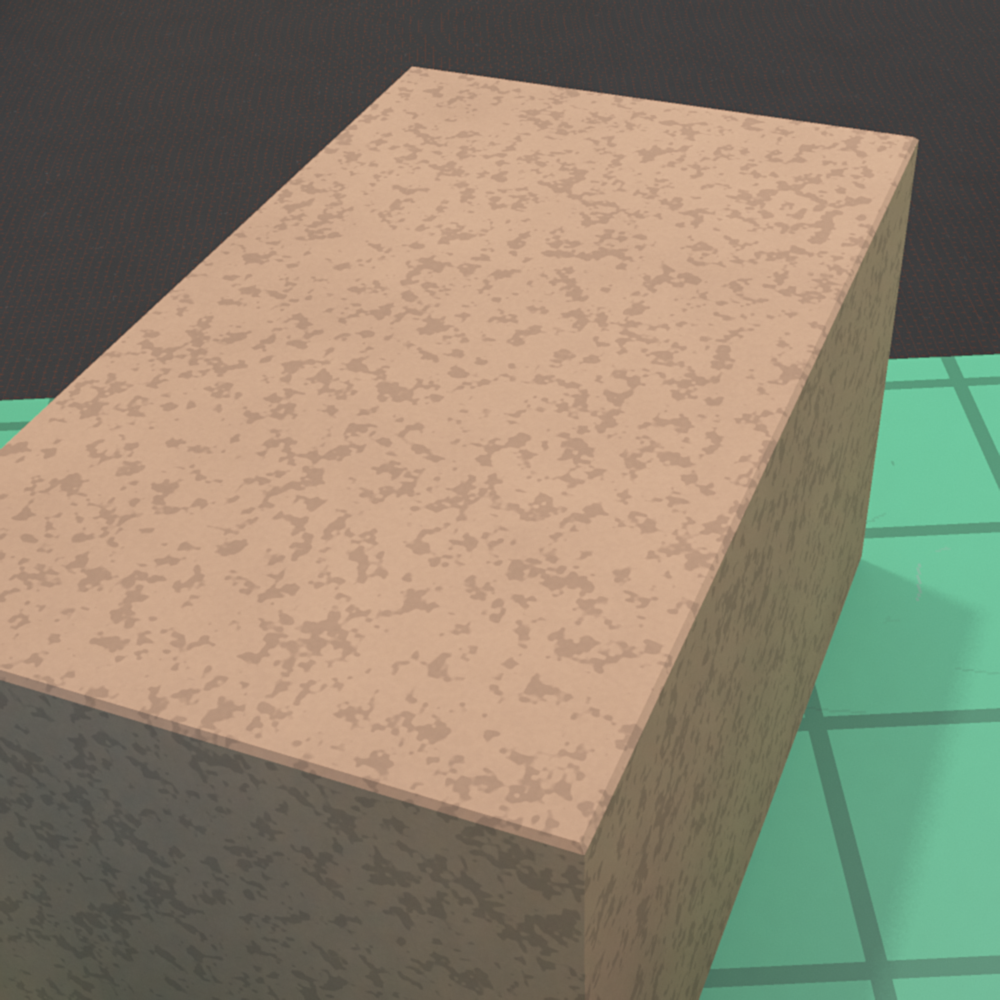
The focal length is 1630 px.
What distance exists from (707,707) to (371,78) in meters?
2.083

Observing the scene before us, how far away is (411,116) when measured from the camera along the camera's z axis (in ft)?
1.004

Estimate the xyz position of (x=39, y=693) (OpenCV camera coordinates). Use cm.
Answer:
(-5.4, 2.3, 19.0)

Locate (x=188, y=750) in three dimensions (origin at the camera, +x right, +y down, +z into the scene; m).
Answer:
(-0.035, 0.028, 0.185)

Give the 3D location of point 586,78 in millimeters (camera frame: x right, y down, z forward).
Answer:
(116, -564, 2178)

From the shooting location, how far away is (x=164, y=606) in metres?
0.199

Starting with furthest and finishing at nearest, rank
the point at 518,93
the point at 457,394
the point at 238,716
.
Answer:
1. the point at 518,93
2. the point at 457,394
3. the point at 238,716

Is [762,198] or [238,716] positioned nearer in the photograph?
[238,716]

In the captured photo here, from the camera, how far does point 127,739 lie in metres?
0.188

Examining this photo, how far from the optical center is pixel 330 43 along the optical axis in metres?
2.301

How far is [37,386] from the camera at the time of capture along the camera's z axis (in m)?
1.640

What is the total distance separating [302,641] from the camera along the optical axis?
0.636 ft

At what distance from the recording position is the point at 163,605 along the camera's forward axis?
0.200 metres

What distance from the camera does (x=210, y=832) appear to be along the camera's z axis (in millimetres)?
193

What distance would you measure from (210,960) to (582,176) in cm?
14.7

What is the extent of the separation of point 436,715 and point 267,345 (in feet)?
0.272

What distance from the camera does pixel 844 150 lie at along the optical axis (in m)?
0.289

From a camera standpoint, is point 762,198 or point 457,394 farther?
point 762,198

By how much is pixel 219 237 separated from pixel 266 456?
1.698 meters

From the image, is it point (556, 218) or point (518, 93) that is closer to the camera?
point (556, 218)

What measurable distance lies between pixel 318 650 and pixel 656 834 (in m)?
0.048

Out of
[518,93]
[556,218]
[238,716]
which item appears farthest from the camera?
[518,93]
